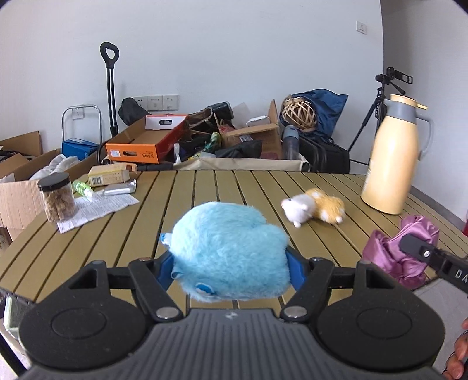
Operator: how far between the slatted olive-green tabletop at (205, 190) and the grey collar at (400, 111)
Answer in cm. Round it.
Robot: 57
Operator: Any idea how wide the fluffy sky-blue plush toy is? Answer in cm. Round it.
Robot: 7
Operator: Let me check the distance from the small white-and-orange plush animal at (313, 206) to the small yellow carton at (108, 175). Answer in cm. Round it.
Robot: 55
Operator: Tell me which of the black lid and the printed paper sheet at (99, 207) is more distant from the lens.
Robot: printed paper sheet
